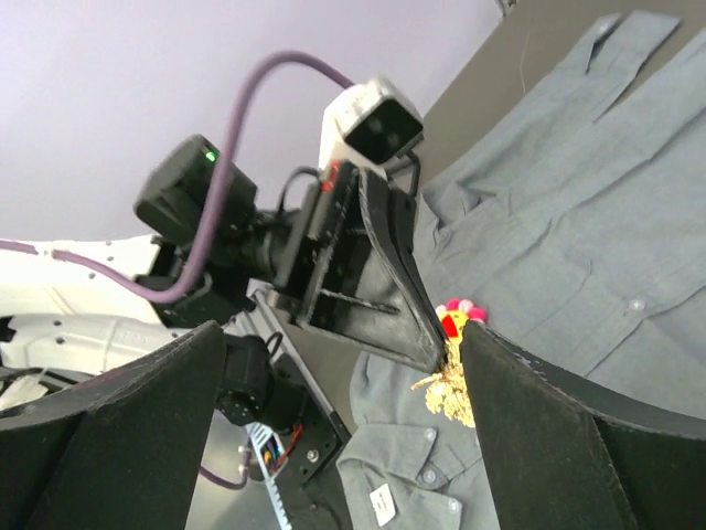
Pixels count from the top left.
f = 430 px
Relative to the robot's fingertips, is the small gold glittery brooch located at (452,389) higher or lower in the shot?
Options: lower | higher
lower
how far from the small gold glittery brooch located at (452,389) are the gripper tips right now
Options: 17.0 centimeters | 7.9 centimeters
7.9 centimeters
